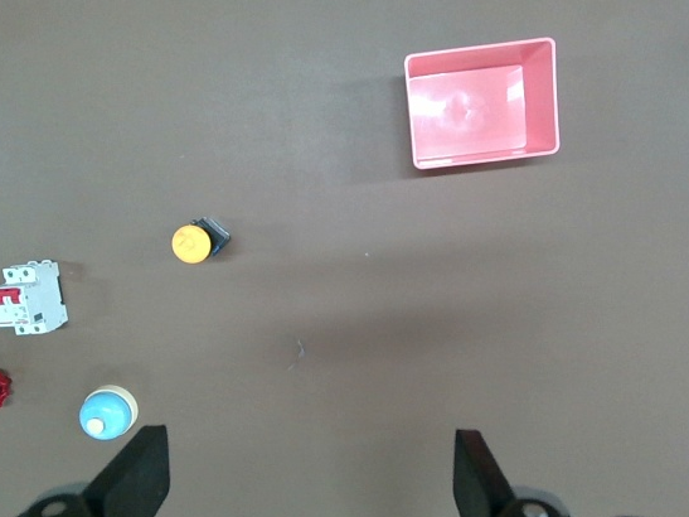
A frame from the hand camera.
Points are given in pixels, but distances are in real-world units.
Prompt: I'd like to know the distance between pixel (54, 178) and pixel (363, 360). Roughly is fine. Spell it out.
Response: four hundred seventeen millimetres

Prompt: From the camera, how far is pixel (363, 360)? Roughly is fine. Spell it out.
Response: five hundred ninety millimetres

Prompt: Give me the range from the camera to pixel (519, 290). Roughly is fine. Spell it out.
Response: five hundred seventy-two millimetres

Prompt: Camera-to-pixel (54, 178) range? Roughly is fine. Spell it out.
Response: five hundred sixty millimetres

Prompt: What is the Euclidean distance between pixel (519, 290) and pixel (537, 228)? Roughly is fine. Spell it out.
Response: seventy-five millimetres

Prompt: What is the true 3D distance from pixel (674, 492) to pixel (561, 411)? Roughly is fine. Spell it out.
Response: one hundred ninety millimetres

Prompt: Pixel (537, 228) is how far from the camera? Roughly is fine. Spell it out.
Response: five hundred fifty-nine millimetres

